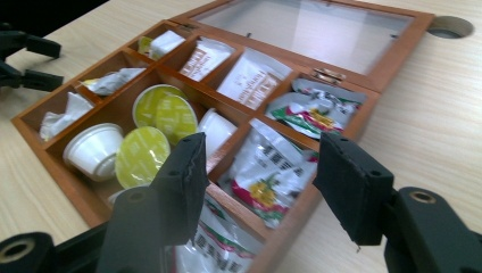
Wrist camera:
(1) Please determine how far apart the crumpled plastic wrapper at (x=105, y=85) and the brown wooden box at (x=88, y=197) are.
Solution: 110 millimeters.
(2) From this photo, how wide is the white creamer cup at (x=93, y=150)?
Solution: 37 millimeters.
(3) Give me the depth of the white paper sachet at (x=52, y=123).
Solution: 248 millimeters.
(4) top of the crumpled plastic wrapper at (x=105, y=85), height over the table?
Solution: 55 millimeters.
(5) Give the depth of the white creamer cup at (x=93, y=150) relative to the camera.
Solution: 202 millimeters.
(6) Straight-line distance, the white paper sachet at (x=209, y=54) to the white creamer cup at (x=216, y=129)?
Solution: 108 millimeters.
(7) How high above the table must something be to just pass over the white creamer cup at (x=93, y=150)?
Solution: 51 millimeters.
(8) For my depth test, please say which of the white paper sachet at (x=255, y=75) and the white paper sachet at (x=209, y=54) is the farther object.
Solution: The white paper sachet at (x=209, y=54).
